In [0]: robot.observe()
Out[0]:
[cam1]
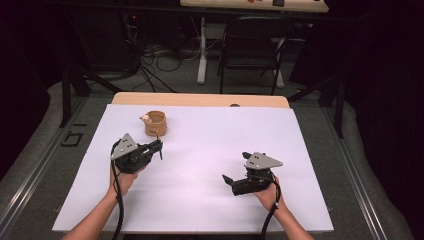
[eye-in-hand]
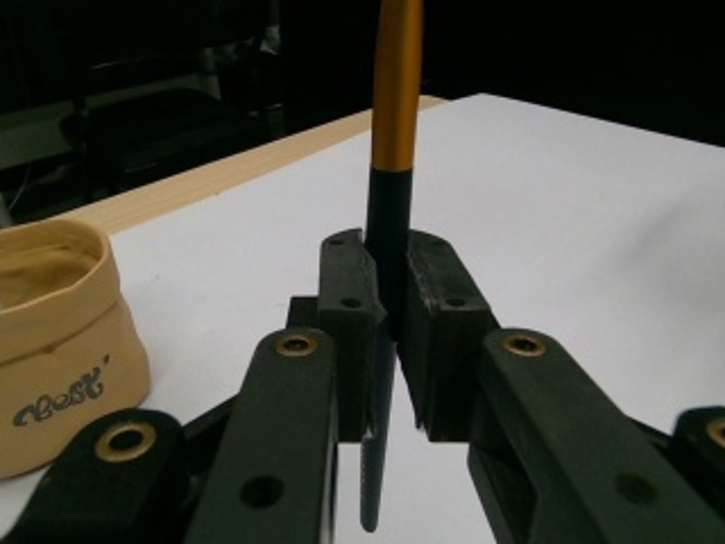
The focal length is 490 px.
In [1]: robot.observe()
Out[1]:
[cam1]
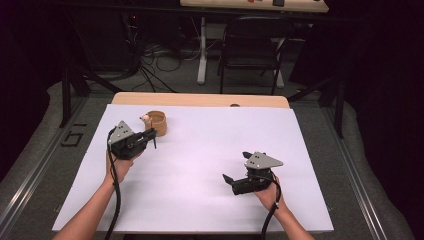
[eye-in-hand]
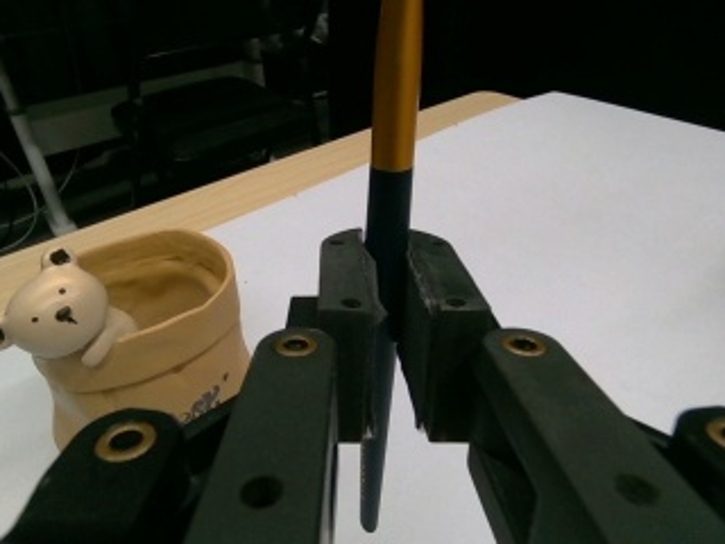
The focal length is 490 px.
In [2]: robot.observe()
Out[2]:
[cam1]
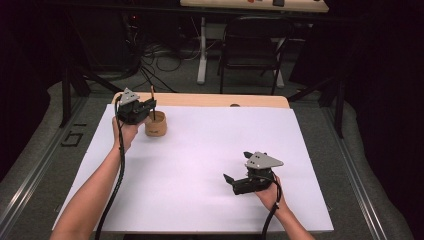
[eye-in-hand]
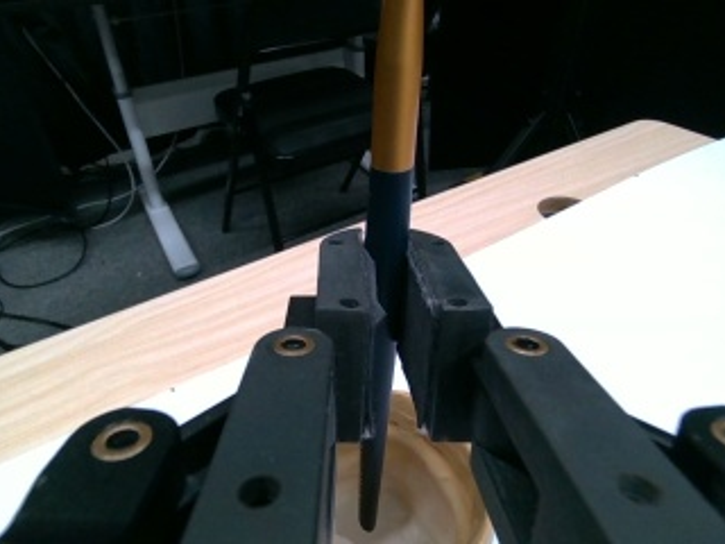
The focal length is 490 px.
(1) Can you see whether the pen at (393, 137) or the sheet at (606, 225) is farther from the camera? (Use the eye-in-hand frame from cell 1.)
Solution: the sheet
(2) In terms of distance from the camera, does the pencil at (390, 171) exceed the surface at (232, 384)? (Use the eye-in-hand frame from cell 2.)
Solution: no
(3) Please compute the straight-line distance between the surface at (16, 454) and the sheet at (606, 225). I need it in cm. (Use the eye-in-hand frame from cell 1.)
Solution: 37.8 centimetres
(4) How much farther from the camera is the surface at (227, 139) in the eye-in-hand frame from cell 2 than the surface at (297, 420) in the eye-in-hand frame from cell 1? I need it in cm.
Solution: 191.9 centimetres
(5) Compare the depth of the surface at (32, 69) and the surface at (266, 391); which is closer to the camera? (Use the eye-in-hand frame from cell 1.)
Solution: the surface at (266, 391)
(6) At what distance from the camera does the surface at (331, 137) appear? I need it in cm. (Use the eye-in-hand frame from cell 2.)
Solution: 104.7 centimetres
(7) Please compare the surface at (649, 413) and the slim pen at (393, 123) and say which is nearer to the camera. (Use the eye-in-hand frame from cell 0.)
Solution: the slim pen at (393, 123)
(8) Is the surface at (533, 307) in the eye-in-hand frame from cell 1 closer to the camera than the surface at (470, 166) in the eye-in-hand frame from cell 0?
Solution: yes
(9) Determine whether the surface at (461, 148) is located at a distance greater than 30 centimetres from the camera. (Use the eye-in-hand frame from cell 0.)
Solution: yes
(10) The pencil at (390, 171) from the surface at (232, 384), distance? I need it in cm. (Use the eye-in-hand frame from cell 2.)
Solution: 20.3 centimetres
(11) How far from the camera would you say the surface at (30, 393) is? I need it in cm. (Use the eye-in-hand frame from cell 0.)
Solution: 17.9 centimetres
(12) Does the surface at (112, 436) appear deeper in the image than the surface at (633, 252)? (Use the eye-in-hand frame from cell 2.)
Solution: no
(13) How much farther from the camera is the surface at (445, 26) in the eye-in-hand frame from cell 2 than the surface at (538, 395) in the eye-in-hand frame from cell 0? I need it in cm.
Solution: 130.8 centimetres
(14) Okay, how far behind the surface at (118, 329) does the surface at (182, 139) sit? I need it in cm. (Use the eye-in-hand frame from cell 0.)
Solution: 90.7 centimetres
